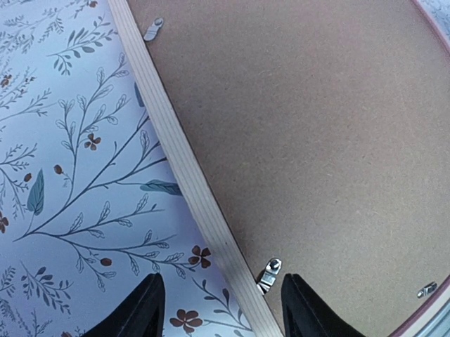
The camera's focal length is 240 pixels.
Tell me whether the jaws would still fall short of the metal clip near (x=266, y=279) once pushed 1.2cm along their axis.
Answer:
yep
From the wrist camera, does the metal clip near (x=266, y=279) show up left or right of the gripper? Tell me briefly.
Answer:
It's right for the metal clip near (x=266, y=279).
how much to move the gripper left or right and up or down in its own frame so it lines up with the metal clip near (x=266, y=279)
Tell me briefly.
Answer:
Shift 2.6cm right and 3.2cm down.
